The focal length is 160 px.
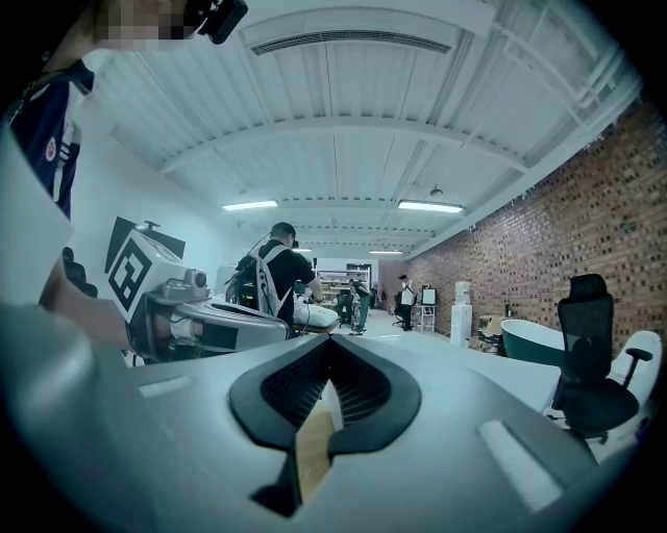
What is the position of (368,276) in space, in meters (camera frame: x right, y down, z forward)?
(1.118, 0.439, 4.867)

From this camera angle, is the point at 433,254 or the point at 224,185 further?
the point at 433,254

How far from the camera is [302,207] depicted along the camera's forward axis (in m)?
3.119

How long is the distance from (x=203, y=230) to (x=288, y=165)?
94.73 inches

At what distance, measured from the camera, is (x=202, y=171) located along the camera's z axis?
6.655ft

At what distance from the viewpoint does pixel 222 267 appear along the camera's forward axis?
3.352 meters

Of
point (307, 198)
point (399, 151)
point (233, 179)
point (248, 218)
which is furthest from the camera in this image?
point (248, 218)

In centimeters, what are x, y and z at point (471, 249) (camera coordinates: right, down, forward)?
(279.8, -26.6, 257.2)

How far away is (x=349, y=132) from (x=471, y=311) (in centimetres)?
347.1

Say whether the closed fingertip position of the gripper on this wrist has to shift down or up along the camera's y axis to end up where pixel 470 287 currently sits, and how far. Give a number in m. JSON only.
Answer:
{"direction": "down", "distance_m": 0.456}

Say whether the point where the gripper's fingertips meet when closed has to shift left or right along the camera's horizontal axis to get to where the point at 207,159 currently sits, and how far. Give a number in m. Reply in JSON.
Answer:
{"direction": "left", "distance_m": 1.941}

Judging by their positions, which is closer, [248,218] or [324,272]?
[248,218]

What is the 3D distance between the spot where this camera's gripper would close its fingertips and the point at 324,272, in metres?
4.863

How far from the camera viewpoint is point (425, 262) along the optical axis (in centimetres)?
444.8

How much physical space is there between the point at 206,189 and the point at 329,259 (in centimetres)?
380.7

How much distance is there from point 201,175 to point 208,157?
0.566 m

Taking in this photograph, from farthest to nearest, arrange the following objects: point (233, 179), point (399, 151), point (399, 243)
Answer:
point (399, 243)
point (233, 179)
point (399, 151)

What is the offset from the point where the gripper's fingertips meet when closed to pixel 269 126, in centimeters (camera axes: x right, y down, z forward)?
(-72.2, -162.1, 129.8)

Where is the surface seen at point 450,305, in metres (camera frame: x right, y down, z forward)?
(2.764, 1.013, 3.127)

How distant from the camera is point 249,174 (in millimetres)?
2285

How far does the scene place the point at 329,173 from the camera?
2317 mm

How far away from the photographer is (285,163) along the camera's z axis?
211.2cm

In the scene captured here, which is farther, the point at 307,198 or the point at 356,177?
the point at 307,198

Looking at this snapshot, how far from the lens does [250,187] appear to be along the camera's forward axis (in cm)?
265.2

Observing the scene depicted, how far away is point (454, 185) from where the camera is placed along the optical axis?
7.125 ft

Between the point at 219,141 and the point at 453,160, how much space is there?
10.485 feet

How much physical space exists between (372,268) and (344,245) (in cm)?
116.1
